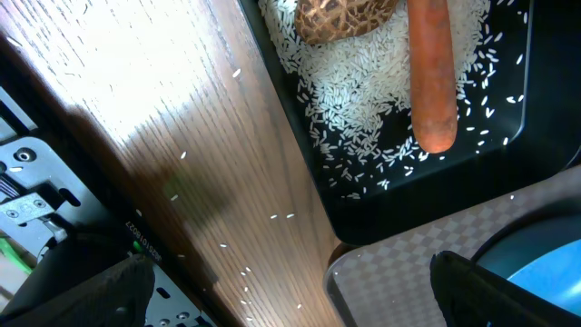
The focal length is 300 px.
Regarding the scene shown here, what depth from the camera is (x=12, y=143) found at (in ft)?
0.545

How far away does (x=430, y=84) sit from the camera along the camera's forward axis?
18.1cm

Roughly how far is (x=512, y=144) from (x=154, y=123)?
28.1 cm

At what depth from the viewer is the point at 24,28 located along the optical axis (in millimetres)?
164

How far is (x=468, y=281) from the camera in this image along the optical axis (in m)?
0.076

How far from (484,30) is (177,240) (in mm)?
282

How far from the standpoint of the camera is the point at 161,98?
193 mm

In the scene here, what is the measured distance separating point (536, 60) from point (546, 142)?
0.204 ft

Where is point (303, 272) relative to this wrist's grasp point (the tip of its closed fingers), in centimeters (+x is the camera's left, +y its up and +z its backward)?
(-1.2, -7.5, -20.3)

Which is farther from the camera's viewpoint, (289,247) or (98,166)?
(289,247)

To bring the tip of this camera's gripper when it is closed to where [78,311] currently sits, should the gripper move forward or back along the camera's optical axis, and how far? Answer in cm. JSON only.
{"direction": "back", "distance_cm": 3.3}

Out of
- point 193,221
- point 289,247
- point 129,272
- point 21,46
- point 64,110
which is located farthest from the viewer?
point 289,247

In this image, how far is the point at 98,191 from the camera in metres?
0.196

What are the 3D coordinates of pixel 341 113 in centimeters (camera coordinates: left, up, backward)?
(-3.5, 3.6, -21.1)

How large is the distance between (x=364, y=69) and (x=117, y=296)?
180 mm

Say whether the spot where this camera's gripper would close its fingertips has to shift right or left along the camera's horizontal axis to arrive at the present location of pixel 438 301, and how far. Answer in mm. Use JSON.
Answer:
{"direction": "right", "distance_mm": 46}

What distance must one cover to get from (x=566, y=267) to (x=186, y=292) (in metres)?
0.424

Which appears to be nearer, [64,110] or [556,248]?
[64,110]

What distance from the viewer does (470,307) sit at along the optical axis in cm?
7.5

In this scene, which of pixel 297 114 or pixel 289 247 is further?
pixel 289 247

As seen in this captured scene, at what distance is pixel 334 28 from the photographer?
0.160 metres

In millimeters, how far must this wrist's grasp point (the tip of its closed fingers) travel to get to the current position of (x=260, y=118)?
133

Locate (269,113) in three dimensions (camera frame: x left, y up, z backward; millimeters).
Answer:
(17, 35, -208)

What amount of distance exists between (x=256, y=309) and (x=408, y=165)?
221 millimetres

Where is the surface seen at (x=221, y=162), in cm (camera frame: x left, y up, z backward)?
(5.4, 0.2, -22.2)

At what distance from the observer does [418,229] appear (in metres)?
0.283

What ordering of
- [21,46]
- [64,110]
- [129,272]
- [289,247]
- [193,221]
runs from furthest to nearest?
[289,247] > [193,221] > [64,110] > [21,46] > [129,272]
